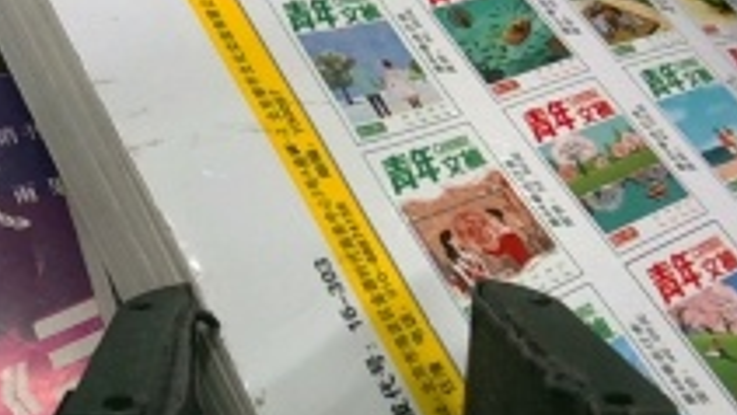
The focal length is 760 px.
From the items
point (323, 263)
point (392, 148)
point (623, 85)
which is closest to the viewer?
point (323, 263)

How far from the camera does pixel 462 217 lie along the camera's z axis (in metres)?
0.121

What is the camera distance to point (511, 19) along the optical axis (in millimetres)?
168

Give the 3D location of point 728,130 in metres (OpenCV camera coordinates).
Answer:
(0.078, -0.016, 0.180)

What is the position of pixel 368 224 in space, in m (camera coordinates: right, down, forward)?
(0.000, 0.003, 0.109)

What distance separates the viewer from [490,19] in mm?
164

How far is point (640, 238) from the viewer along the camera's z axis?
0.462ft

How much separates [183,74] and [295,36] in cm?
2.5

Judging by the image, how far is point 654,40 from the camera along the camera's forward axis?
0.616 feet

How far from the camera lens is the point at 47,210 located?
0.428ft

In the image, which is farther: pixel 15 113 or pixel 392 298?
pixel 15 113

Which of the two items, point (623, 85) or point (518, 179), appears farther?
point (623, 85)

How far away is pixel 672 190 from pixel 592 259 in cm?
3.6

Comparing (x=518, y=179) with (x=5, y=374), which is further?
(x=518, y=179)

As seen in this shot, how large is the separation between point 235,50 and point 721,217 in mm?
101

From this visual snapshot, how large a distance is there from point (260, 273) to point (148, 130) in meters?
0.025

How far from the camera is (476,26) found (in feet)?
0.524

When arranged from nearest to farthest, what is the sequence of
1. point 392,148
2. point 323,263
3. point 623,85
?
1. point 323,263
2. point 392,148
3. point 623,85

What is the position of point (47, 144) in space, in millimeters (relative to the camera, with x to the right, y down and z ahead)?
(-57, -11, 131)

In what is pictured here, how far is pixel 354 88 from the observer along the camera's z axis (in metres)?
0.128

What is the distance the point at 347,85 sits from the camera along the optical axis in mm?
127

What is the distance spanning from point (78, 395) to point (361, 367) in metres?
0.038

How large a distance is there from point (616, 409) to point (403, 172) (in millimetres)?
60
